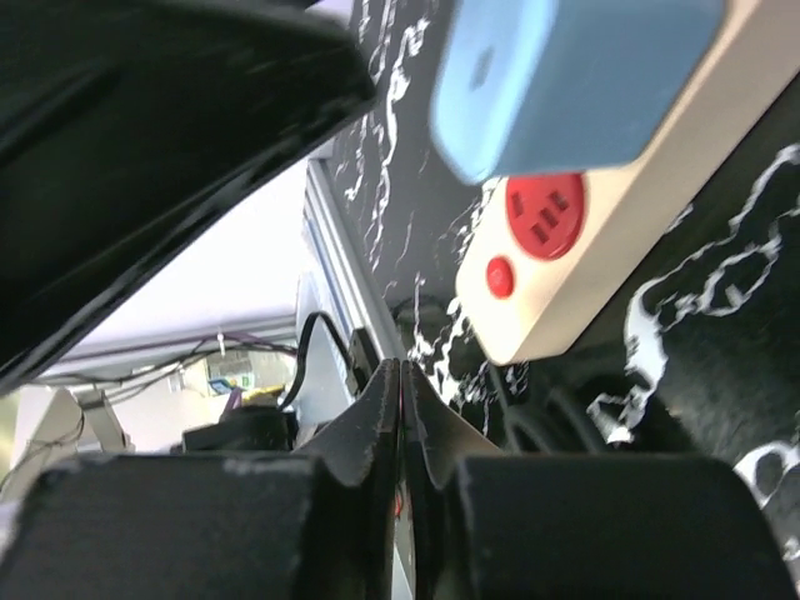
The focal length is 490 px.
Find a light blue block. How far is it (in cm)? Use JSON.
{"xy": [554, 86], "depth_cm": 8.9}
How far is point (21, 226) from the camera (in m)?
0.07
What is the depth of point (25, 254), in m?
0.07
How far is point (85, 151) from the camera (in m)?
0.07
